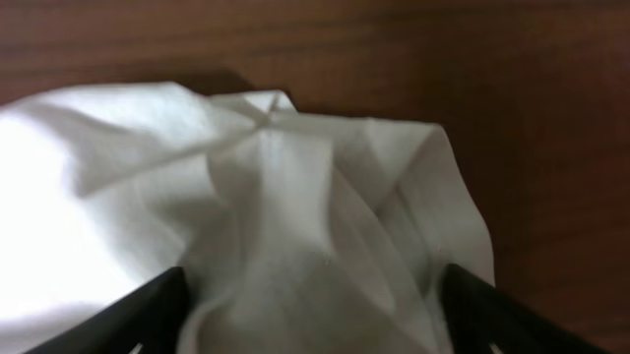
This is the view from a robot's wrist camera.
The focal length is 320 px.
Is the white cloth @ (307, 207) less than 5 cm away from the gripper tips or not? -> Yes
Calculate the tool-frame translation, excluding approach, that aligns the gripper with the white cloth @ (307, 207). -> Left 0.1 cm / up 2.5 cm
